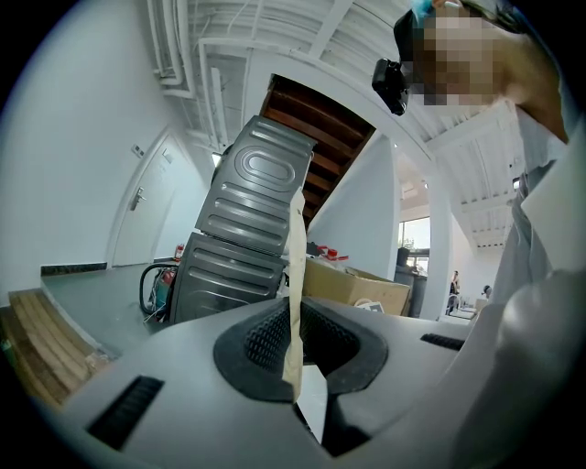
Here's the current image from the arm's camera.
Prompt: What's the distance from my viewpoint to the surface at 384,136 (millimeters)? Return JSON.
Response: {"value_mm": 1310}

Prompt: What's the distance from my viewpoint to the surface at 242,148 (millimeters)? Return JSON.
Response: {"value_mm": 707}

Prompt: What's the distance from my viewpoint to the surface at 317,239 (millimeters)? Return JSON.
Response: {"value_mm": 2218}

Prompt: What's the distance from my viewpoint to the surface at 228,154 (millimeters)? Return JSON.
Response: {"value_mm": 681}

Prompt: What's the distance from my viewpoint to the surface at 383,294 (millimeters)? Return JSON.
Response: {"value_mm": 587}

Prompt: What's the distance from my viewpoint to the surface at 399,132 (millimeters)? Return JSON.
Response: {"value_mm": 1095}

